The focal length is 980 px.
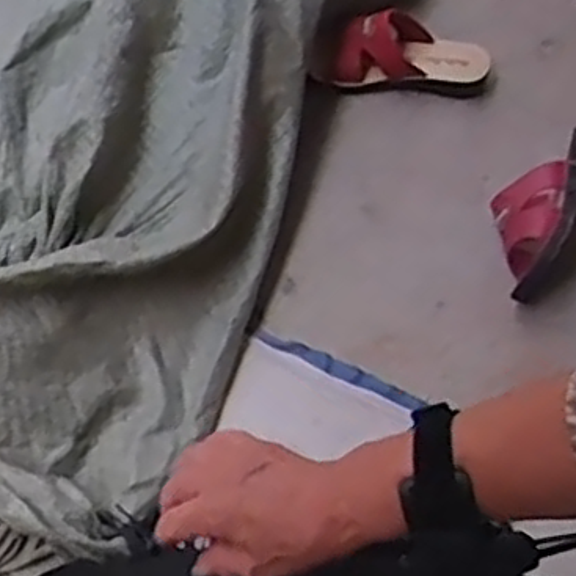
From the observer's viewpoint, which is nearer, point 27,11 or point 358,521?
point 358,521

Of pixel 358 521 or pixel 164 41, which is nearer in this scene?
pixel 358 521

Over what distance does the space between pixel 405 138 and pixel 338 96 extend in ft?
0.37

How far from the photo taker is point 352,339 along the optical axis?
44.52 inches

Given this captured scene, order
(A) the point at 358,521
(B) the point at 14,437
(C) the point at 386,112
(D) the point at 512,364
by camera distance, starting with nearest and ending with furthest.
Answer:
1. (A) the point at 358,521
2. (B) the point at 14,437
3. (D) the point at 512,364
4. (C) the point at 386,112

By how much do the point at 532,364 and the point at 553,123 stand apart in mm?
350

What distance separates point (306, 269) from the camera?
115.1 cm

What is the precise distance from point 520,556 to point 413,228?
687 millimetres

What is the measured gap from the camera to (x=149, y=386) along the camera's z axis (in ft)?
3.41

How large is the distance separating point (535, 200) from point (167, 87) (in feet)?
1.46

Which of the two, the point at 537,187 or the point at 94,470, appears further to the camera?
the point at 537,187

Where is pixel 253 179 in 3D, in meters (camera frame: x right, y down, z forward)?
(-0.039, -0.122, 1.113)

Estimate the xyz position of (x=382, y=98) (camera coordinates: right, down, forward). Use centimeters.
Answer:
(12.0, -24.2, 126.8)

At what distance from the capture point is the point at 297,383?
1.07m

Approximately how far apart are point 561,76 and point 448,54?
0.497 ft

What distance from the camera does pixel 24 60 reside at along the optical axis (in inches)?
44.05

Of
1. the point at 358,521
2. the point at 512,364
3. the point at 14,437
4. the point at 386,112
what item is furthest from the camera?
the point at 386,112

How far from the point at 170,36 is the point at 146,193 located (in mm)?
205

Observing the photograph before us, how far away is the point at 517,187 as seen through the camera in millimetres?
1143

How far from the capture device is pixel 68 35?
1.19 meters

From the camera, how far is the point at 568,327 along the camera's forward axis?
1097 millimetres

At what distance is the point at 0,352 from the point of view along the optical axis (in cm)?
96.2

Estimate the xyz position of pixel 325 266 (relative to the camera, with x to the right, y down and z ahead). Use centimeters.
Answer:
(4.4, -2.5, 115.2)
